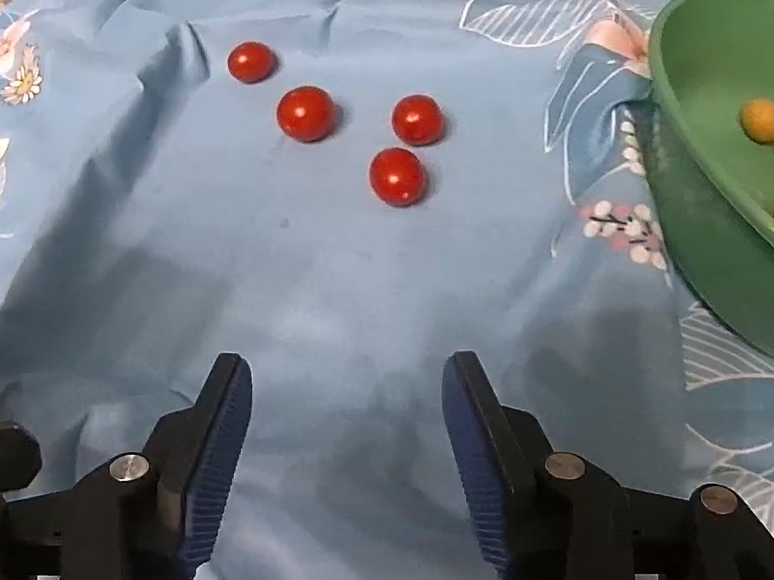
Width of the bright red tomato seen at column 395, row 170 please. Give it in m. Leave out the unit.

0.026

What's the length of the vector from the bright red tomato seen at column 395, row 170 to the tan round fruit seen at column 762, row 119 (m)? Leave out the unit.

0.212

